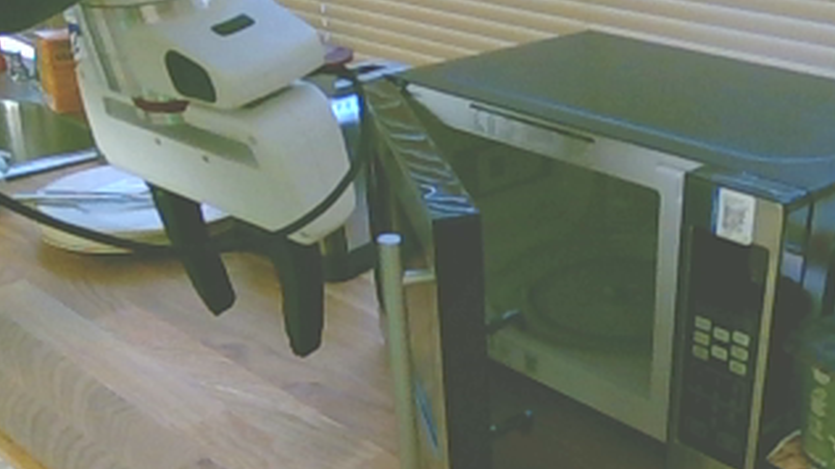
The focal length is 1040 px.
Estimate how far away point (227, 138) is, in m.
0.542
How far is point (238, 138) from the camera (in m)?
0.536
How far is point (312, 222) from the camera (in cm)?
53.7
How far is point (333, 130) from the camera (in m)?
0.534
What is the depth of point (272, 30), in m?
0.516
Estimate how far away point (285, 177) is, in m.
0.519
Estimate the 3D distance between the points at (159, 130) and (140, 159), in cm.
3.7
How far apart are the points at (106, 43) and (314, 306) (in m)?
0.182
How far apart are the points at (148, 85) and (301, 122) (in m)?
0.078
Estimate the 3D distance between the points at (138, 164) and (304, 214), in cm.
15.2
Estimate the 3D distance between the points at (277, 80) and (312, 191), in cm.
5.6
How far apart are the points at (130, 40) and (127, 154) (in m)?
0.125
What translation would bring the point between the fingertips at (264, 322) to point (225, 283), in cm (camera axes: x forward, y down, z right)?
1.5, -2.7, -3.0
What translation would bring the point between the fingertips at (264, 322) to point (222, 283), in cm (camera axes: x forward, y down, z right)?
1.4, -2.7, -3.1
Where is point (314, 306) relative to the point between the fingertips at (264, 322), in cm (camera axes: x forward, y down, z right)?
-4.0, -0.7, 4.1
